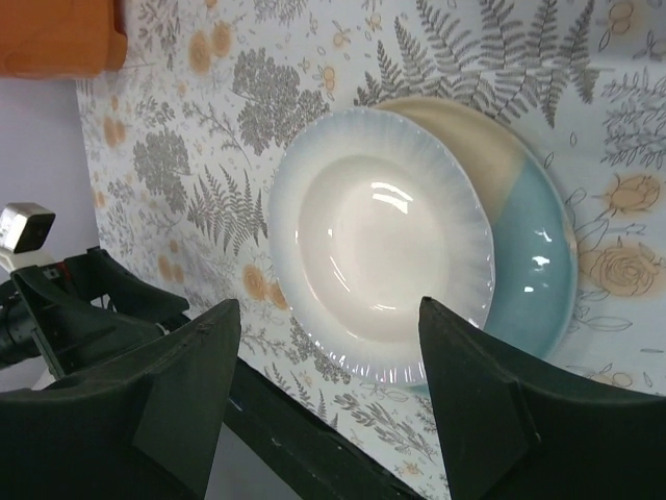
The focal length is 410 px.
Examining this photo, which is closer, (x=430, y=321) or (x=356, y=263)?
(x=430, y=321)

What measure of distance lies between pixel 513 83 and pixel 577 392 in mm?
202

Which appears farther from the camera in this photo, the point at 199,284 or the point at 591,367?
the point at 199,284

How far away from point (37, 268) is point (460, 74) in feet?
1.197

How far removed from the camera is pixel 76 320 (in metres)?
0.344

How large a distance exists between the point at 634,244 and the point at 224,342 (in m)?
0.201

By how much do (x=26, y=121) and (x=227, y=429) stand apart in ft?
1.894

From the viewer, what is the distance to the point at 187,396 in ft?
0.314

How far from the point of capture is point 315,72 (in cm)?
31.2

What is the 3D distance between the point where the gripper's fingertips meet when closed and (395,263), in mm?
141

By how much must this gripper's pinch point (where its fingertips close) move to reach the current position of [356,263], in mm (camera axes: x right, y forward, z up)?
(19, 156, 13)

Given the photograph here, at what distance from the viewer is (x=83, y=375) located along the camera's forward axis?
0.079m

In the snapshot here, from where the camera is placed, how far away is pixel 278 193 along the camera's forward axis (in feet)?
1.005

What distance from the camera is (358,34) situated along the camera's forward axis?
0.913ft

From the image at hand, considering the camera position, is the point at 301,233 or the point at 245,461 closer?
the point at 301,233

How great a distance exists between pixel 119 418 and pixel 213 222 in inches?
16.39

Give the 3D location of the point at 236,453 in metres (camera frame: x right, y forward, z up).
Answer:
(-0.137, 0.578, -0.283)

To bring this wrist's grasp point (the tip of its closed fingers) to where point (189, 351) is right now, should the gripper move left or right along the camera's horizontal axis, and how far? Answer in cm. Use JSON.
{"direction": "left", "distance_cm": 3.3}

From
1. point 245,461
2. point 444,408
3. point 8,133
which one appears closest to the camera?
point 444,408

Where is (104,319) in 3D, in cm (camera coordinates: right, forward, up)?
(-19.6, 34.8, -5.5)

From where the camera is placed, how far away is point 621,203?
0.660ft

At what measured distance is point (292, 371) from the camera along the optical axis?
0.430 metres

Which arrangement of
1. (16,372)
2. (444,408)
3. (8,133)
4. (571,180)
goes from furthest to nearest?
(16,372)
(8,133)
(571,180)
(444,408)

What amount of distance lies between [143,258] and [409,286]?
495mm

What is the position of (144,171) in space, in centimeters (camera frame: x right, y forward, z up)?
(-25.8, 55.5, 11.4)

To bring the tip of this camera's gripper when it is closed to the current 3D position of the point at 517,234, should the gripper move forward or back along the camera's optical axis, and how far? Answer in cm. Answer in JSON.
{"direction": "forward", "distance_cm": 8.3}

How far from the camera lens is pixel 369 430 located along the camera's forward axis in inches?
14.61
